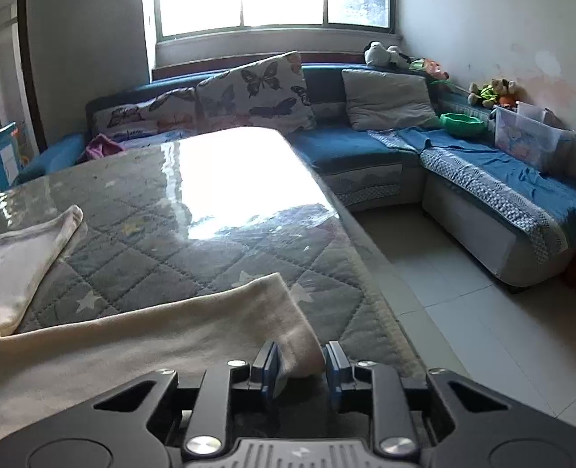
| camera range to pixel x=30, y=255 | 26.3 centimetres |
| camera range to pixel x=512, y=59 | 145.7 centimetres |
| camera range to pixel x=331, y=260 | 24.4 centimetres |
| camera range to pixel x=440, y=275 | 122.7 centimetres |
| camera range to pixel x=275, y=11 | 231.2 centimetres |
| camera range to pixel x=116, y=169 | 47.4 centimetres |
